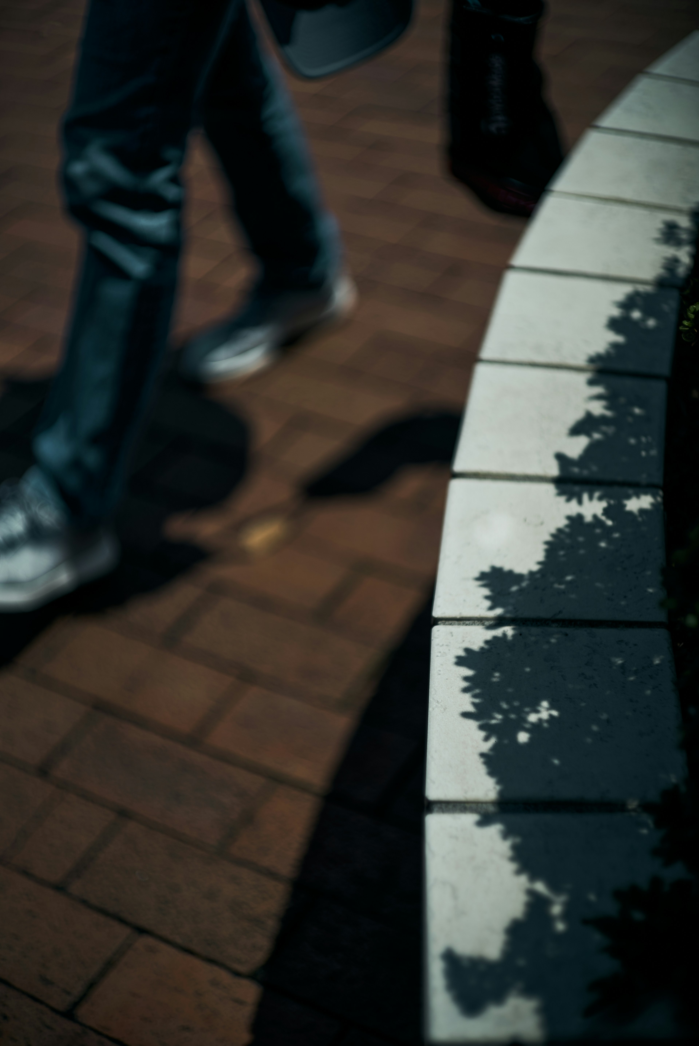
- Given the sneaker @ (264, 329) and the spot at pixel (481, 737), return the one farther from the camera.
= sneaker @ (264, 329)
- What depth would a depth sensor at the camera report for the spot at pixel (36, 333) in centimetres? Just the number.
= 192
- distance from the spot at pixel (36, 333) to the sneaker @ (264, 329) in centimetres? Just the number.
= 34
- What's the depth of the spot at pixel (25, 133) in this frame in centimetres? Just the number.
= 257
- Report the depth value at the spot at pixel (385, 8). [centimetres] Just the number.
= 131
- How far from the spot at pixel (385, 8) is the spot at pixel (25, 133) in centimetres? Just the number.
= 144
